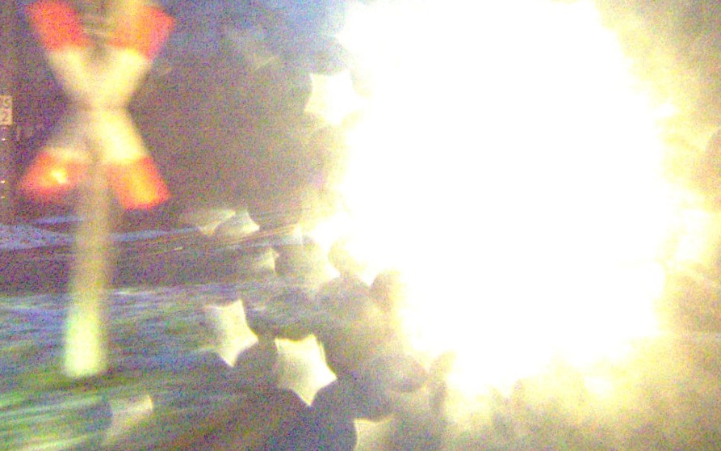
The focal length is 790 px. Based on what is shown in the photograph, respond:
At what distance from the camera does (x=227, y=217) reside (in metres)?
25.4

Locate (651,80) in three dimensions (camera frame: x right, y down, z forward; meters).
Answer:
(20.73, -10.27, 62.32)

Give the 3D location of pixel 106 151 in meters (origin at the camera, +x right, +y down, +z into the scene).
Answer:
(-1.57, -0.43, 4.72)

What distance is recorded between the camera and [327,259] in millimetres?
11256

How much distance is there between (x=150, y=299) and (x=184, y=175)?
3.14 metres

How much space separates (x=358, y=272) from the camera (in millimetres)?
10637

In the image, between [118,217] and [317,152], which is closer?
[118,217]

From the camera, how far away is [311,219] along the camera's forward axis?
23.7 metres

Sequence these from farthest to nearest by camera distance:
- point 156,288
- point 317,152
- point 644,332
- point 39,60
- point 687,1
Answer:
1. point 317,152
2. point 687,1
3. point 644,332
4. point 156,288
5. point 39,60

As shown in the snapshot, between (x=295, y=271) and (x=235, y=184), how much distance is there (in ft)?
18.0

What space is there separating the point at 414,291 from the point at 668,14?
3111 cm

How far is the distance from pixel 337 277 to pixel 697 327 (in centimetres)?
376

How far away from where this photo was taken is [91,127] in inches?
185

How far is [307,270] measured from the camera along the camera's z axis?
410 inches

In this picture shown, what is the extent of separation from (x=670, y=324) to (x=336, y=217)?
1429 centimetres

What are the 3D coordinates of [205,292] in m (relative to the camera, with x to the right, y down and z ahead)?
(-1.59, 0.67, 8.01)

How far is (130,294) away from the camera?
7.96 m

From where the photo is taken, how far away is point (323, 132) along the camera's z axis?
43.6 meters

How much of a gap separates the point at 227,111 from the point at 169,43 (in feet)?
1.81

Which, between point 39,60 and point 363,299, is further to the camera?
point 363,299

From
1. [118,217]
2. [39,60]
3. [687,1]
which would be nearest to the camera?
[39,60]

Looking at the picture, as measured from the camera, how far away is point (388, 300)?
9046mm

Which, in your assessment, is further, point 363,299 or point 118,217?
point 118,217
